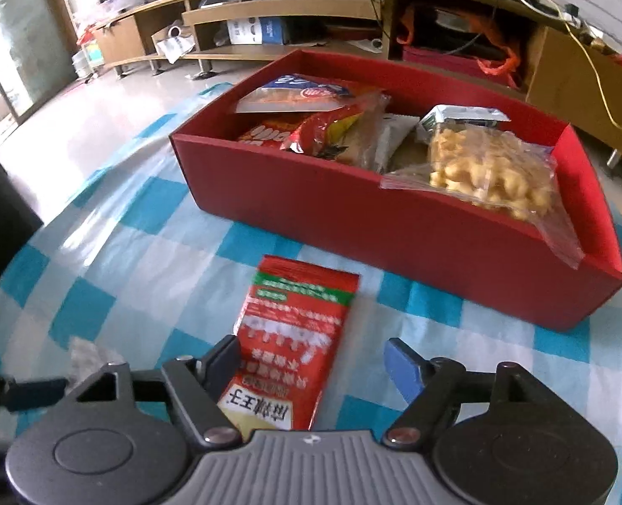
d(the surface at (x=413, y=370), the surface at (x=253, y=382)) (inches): 3.3
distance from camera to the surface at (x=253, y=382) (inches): 5.7
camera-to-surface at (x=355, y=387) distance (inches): 5.9
